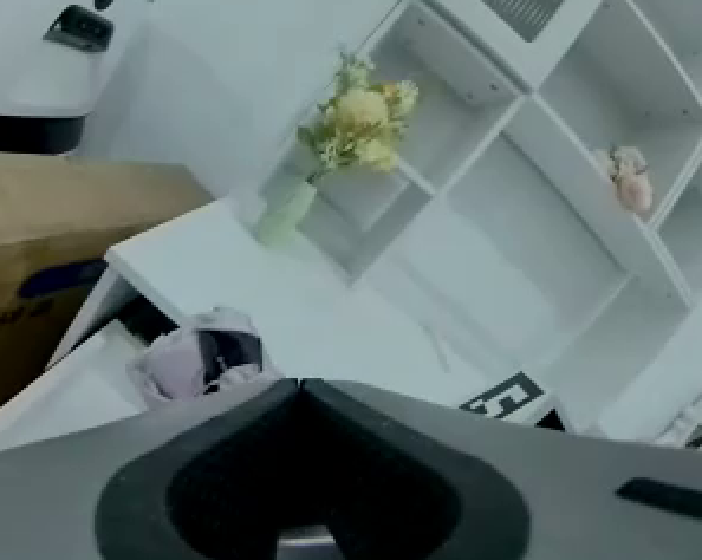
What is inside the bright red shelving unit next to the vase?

The shelving unit is white, not red.

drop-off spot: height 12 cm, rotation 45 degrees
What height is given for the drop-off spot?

12 cm

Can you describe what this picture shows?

A tilted gripper-camera view of a white desk and shelving unit with a vase of yellow flowers, a crumpled pale item, and a cardboard box to the left.

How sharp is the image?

Rather soft and slightly blurry.

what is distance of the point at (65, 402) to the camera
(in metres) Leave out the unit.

0.291

